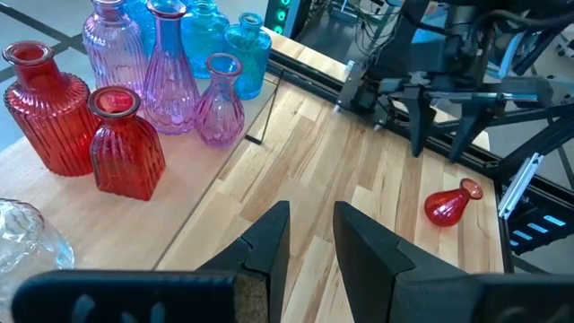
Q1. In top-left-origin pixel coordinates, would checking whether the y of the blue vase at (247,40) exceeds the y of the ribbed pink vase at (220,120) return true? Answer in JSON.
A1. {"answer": "no"}

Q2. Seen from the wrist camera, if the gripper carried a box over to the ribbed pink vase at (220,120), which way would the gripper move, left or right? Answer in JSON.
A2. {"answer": "left"}

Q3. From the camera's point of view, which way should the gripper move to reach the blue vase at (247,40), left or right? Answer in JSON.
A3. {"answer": "left"}

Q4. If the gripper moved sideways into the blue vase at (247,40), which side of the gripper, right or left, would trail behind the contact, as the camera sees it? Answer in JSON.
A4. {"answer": "right"}

